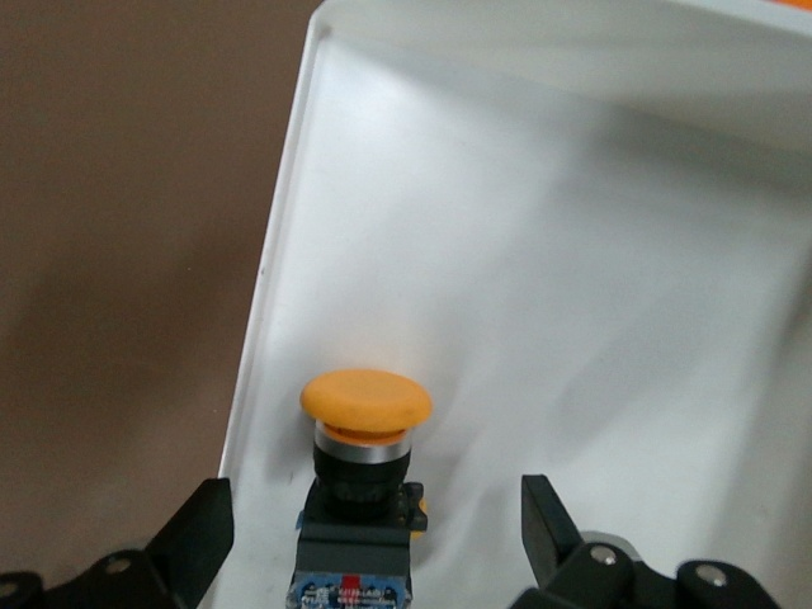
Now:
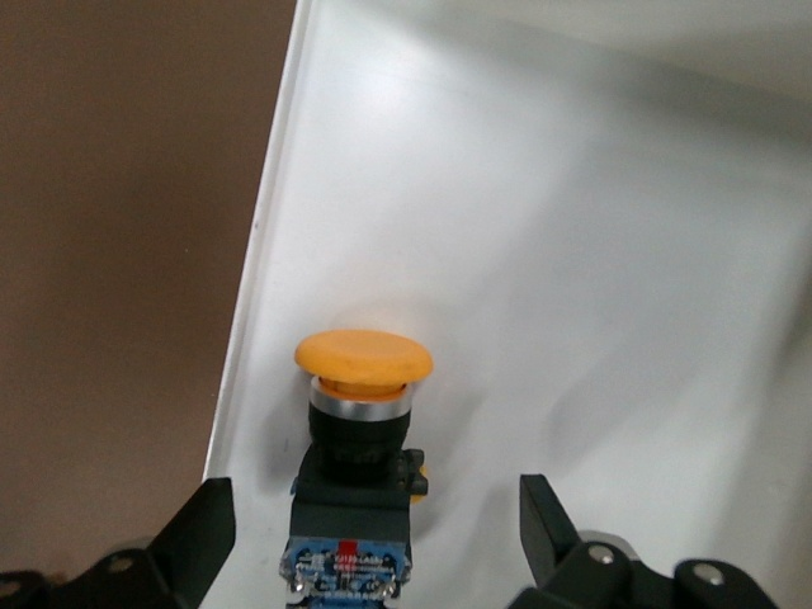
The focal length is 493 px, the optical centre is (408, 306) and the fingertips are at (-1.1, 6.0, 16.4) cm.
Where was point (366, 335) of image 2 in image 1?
[367, 377]
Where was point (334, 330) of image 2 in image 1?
[337, 370]
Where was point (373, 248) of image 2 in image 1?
[374, 290]
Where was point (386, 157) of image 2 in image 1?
[386, 204]
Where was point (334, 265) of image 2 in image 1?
[337, 307]
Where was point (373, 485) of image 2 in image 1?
[374, 522]
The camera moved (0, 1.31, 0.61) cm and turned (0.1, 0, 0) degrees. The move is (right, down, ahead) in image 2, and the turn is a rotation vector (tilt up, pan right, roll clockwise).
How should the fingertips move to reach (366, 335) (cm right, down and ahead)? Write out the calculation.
In image 1: (367, 377)
Lens distortion: small
Corrected for the turn = (367, 377) rotated by (-0.1, 0, 0) degrees = (367, 378)
Parallax in y = 378 − 335 = 43 px
Pixels from centre = 378 − 306 = 72 px
Depth = (focal length × move down − pixels from centre × move ahead) / parallax = (493 × 1.31 − 72 × 0.61) / 43 = (645.83 − 43.92) / 43 = 601.91 / 43 = 14.0 cm
Right of the camera = (x − centre x) × depth / focal length = (366 − 408) × 14.0 / 493 = -1.2 cm
Down from the camera = (y − centre y) × depth / focal length = (335 − 306) × 14.0 / 493 = 0.8 cm
Offset = (right, down, depth) − fingertips = (-1.2, 0.8, 14.0) − (-1.1, 6.0, 16.4) = (-0.1, -5.2, -2.4) cm
Is that point where the fingertips would close? no
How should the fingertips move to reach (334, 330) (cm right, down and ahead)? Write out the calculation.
In image 1: (337, 370)
Lens distortion: small
Corrected for the turn = (337, 370) rotated by (-0.1, 0, 0) degrees = (337, 371)
Parallax in y = 371 − 330 = 41 px
Pixels from centre = 371 − 306 = 65 px
Depth = (focal length × move down − pixels from centre × move ahead) / parallax = (493 × 1.31 − 65 × 0.61) / 41 = (645.83 − 39.65) / 41 = 606.18 / 41 = 14.8 cm
Right of the camera = (x − centre x) × depth / focal length = (334 − 408) × 14.8 / 493 = -2.2 cm
Down from the camera = (y − centre y) × depth / focal length = (330 − 306) × 14.8 / 493 = 0.7 cm
Offset = (right, down, depth) − fingertips = (-2.2, 0.7, 14.8) − (-1.1, 6.0, 16.4) = (-1.1, -5.3, -1.6) cm
Is that point where the fingertips would close? no
